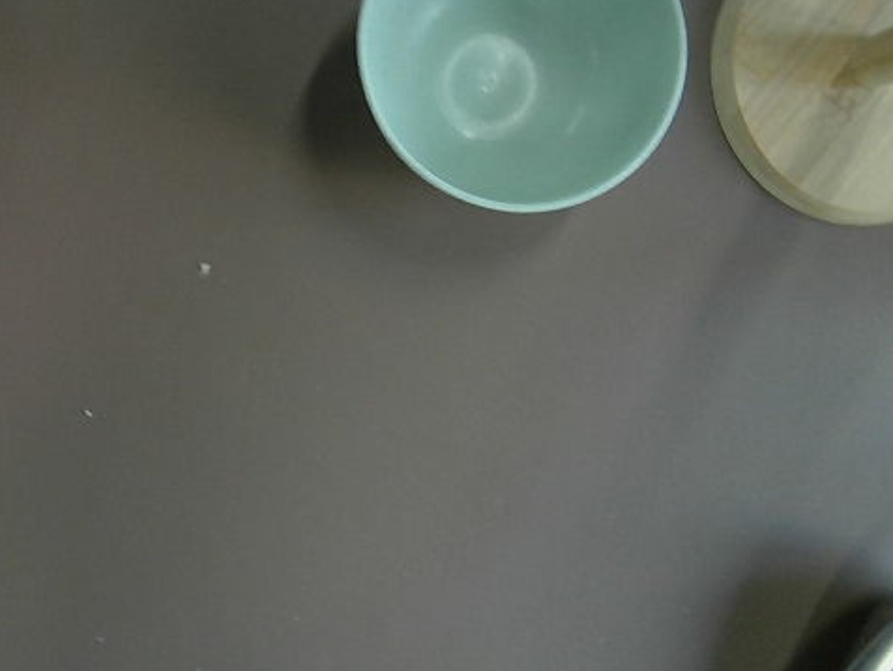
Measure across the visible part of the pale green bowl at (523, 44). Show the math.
Real size ≈ 13.1 cm
Opposite edges: (358, 45), (684, 45)
Size in pixels = 684 − 358 = 326 px
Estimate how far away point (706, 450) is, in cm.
41.0
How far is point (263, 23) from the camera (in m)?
0.391
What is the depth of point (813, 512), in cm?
41.4
